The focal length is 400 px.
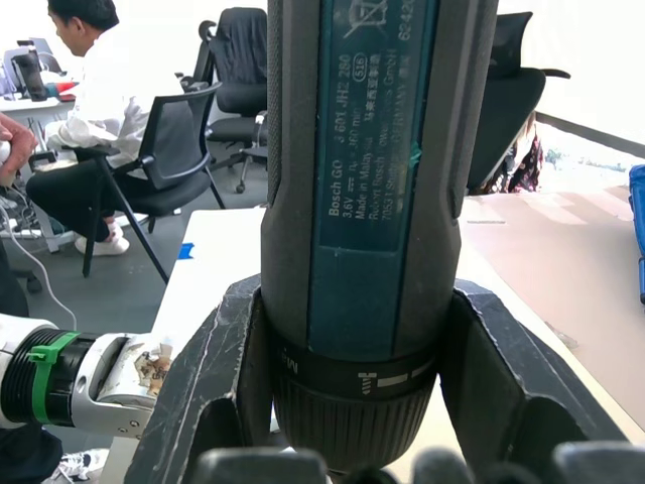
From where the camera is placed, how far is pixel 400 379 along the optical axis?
7.2cm

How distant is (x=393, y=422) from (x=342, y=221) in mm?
44

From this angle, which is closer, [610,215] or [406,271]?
[406,271]

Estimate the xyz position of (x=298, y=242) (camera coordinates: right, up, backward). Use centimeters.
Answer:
(-0.4, -0.1, -6.4)

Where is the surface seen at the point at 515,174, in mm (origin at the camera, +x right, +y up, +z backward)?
(604, 200, -1232)

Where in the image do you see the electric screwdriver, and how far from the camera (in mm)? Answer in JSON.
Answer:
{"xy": [367, 202], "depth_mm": 60}

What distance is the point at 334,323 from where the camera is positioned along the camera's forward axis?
0.067 meters

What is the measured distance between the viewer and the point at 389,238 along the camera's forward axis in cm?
6.1

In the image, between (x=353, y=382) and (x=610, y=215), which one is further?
(x=610, y=215)

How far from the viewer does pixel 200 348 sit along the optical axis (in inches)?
2.51

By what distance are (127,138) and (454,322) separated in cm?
154.6

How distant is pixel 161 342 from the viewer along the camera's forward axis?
0.241 meters

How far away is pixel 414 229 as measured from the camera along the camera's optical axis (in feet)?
0.201

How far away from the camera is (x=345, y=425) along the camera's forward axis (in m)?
0.076

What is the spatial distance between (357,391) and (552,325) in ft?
1.316

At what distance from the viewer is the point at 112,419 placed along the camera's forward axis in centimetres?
22.2

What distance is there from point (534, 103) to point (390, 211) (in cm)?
110.3

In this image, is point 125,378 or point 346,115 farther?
point 125,378
